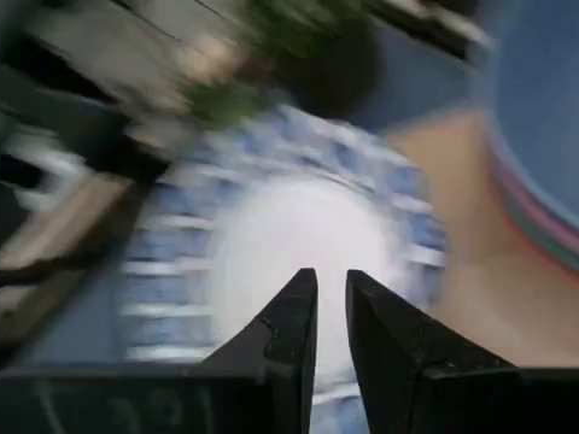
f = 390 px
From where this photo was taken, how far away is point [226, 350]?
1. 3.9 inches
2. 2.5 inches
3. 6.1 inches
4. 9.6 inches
2
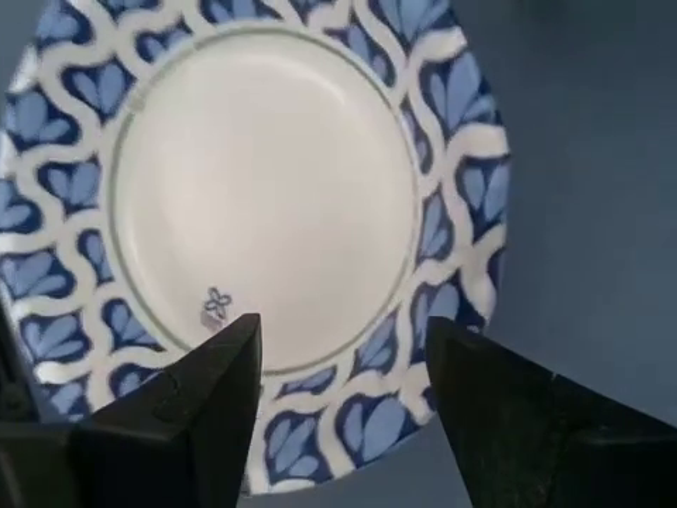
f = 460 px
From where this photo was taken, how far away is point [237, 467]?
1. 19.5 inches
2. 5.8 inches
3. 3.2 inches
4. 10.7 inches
3
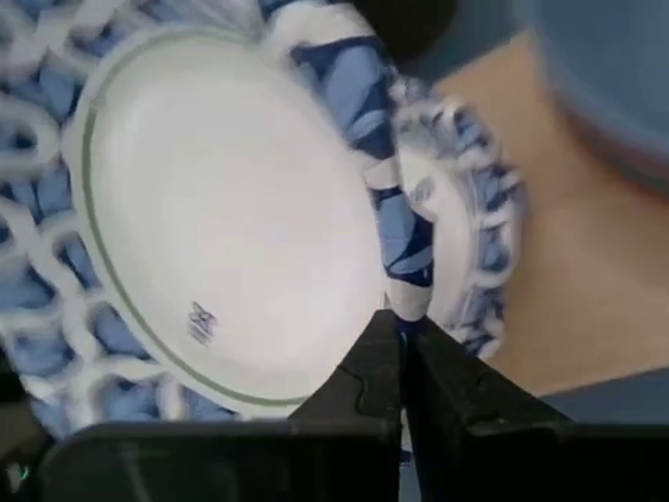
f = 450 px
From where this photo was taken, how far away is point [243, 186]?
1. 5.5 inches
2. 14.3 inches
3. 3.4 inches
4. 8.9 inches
1
